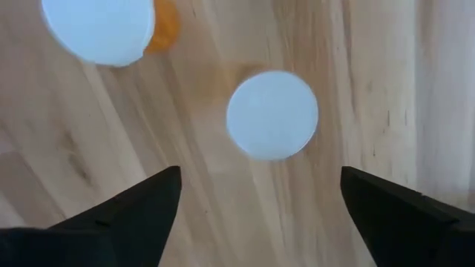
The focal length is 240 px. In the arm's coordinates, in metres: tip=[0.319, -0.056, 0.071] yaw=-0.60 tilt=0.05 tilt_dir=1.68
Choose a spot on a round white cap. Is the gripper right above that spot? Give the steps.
Round white cap: at (272, 115)
Spot straight below the gripper: (262, 162)
Offset right in the image ~ 0.004 m
Offset up in the image ~ 0.024 m
Image right, in the arm's axes = (cos(yaw), sin(yaw)) = (cos(-0.60), sin(-0.60)) = (0.825, -0.565)
Image up, in the arm's axes = (-sin(yaw), cos(yaw)) = (0.565, 0.825)
Move = offset right * image right + offset up * image up = 0.004 * (0.825, -0.565) + 0.024 * (0.565, 0.825) = (0.017, 0.018) m
New position = tip + move = (0.319, -0.056) + (0.017, 0.018) = (0.336, -0.038) m
Distance to move = sqrt(0.017**2 + 0.018**2) = 0.025 m
Lined up (within 0.02 m)? 0.025 >= 0.02, so no
